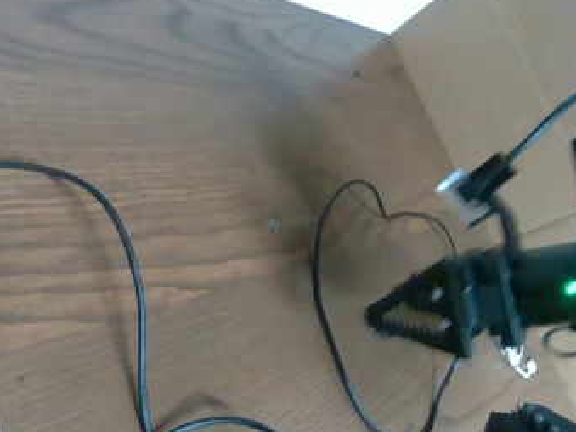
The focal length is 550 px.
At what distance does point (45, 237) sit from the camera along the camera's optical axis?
13.40 inches

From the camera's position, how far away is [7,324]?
298 mm

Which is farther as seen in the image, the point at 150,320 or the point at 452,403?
the point at 452,403

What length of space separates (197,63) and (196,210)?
0.172 metres

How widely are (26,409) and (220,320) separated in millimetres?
163

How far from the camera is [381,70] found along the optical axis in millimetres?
915

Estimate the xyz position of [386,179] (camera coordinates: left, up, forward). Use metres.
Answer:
(-0.129, 0.048, 0.749)

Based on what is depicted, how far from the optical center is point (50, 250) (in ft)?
1.110

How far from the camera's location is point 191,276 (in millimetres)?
417

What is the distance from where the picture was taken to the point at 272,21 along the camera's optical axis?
0.705 meters

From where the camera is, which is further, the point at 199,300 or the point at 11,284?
the point at 199,300

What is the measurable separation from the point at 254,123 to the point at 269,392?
0.908ft

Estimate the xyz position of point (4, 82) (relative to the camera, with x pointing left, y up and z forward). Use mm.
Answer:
(195, 92, 368)

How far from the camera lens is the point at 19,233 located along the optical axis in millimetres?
329

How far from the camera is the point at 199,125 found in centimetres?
50.6

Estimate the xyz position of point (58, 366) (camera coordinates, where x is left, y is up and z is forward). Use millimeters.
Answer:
(134, -88, 310)

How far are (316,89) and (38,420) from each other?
53.4cm

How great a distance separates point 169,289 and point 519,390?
1.879 feet

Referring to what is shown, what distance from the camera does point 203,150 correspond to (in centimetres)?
49.4

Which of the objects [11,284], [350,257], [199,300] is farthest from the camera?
[350,257]

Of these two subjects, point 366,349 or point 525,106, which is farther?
point 525,106

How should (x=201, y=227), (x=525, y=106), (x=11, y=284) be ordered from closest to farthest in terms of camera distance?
(x=11, y=284) < (x=201, y=227) < (x=525, y=106)

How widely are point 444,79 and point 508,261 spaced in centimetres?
63.0
